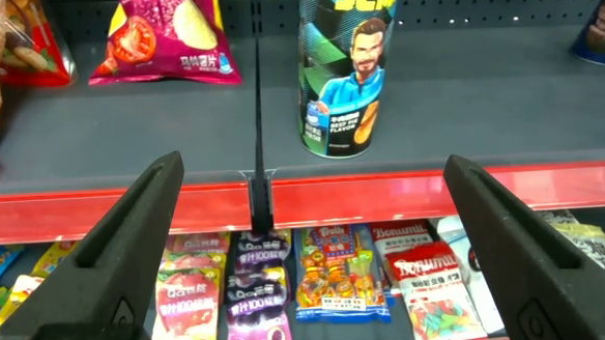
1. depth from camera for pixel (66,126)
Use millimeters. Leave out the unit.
312
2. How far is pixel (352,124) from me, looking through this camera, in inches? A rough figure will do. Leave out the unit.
10
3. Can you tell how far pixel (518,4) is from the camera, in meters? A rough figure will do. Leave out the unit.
0.51
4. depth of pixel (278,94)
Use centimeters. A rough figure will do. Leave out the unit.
36
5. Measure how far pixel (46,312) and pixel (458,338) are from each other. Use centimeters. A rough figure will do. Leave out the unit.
64
